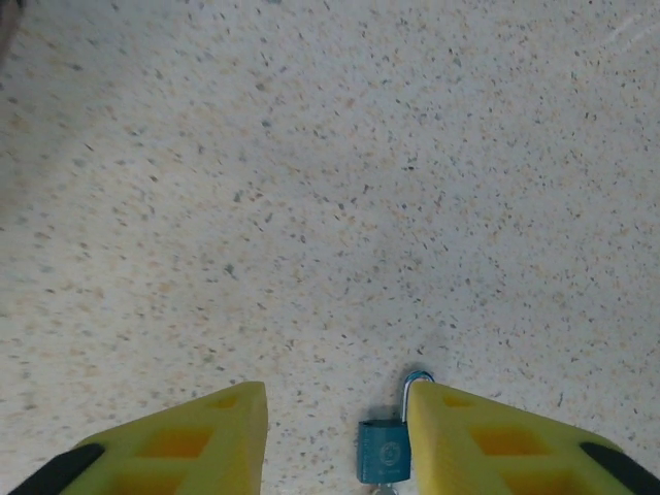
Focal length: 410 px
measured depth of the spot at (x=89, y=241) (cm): 15.7
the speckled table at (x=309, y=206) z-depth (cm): 18.6
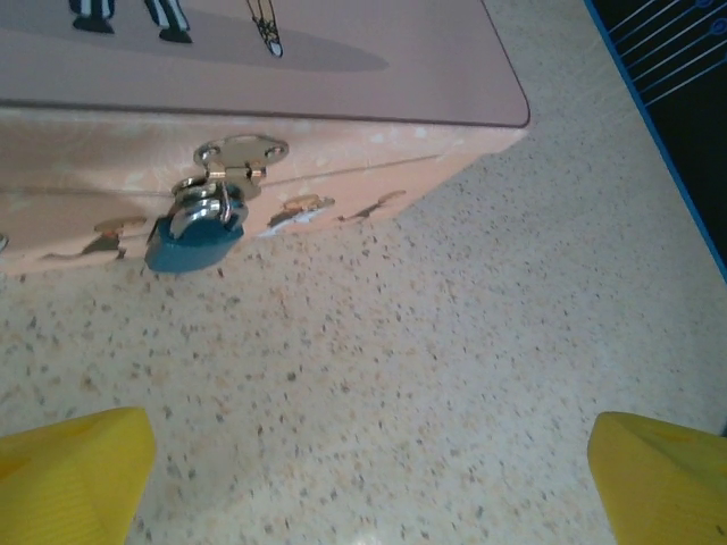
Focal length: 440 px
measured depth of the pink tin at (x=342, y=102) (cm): 11.1
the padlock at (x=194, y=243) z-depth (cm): 12.9
